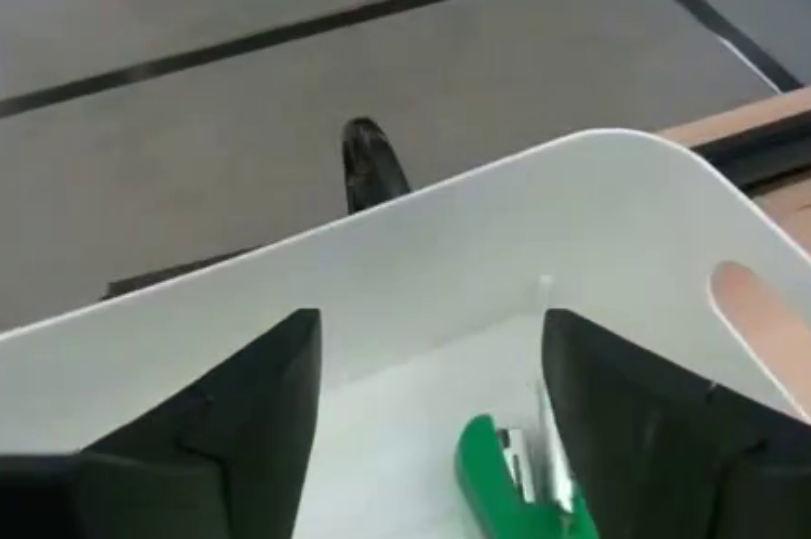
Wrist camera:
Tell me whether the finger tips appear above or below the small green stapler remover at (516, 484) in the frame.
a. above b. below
a
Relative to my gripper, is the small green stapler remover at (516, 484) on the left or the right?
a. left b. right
b
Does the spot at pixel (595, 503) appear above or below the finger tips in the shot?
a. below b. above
a
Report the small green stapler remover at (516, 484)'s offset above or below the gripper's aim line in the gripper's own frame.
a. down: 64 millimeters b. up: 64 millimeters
a
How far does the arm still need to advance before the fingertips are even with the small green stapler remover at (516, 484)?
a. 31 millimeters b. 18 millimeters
a
